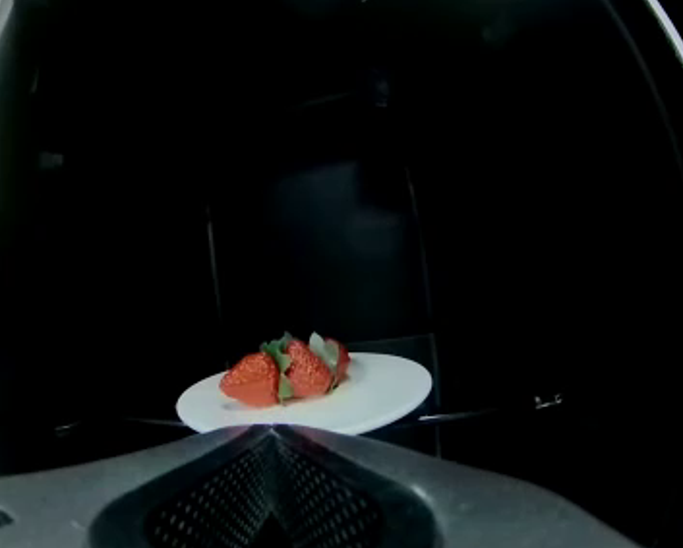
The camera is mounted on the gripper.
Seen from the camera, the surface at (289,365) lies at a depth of 6.3 inches.
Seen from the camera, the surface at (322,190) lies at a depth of 15.0 inches.
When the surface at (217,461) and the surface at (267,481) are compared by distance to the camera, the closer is the surface at (217,461).
